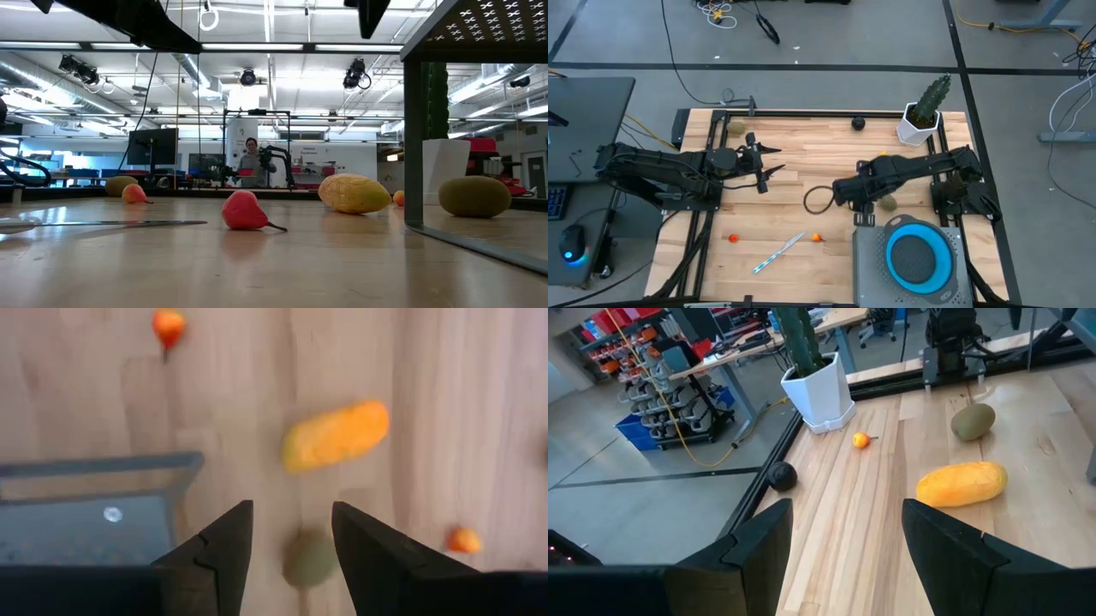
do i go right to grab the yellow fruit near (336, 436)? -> Yes.
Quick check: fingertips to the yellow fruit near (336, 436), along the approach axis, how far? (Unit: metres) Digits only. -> 0.171
